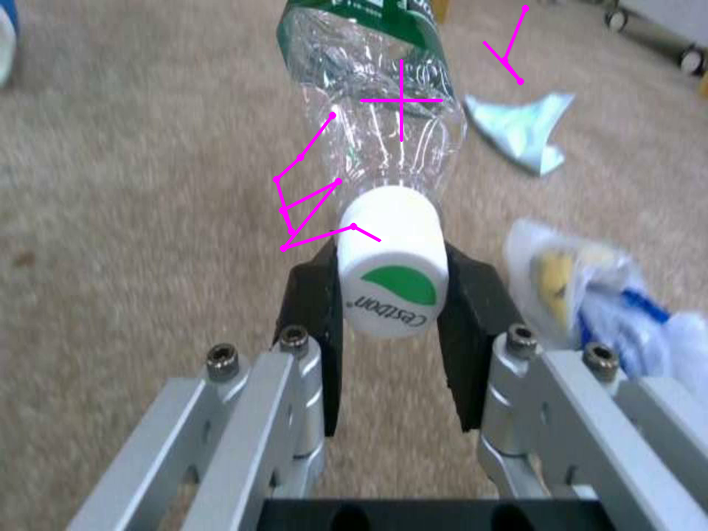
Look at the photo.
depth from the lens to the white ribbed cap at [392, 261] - 10.0 cm
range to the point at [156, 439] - 6.1 cm
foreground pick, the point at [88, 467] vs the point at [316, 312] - The point at [316, 312]
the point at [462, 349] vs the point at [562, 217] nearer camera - The point at [462, 349]
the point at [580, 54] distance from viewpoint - 80.7 cm
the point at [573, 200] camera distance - 36.9 cm
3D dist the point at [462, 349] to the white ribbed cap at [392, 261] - 2.6 cm
